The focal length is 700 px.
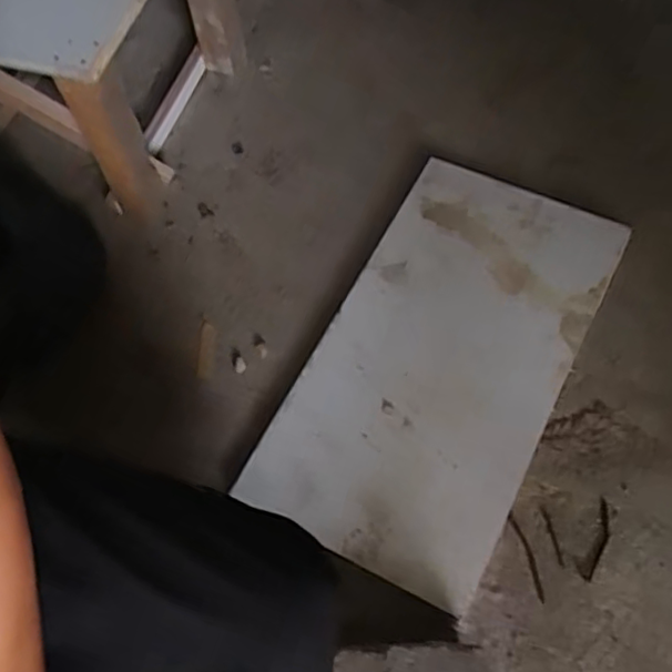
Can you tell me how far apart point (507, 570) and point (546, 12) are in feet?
2.536

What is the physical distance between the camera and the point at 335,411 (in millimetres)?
632

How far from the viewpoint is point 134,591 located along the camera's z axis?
1.185 feet

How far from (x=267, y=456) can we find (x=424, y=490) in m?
0.142

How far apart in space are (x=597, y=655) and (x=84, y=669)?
0.396m

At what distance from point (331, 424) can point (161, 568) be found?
0.274 meters

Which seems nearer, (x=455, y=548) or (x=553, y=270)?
(x=455, y=548)

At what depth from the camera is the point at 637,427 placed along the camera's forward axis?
0.633m

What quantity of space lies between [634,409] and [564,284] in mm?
135

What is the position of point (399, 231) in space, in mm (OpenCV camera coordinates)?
(65, -107, 711)

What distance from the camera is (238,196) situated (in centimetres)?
76.7

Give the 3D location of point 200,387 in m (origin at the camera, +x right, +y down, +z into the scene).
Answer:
(-0.130, 0.049, 0.667)

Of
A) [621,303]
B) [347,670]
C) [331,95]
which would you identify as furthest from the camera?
[331,95]

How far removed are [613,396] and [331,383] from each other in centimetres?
26.1

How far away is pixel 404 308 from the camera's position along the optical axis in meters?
0.681

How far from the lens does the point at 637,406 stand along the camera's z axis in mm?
642

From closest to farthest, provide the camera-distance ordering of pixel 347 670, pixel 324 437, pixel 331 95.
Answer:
pixel 347 670, pixel 324 437, pixel 331 95

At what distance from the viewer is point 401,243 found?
70.5 cm

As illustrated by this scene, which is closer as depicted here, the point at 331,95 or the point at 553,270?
the point at 553,270

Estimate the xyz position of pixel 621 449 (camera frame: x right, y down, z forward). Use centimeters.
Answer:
(25.5, 10.2, 62.4)

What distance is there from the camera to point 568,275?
0.685m

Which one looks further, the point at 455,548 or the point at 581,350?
the point at 581,350

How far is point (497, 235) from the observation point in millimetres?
706
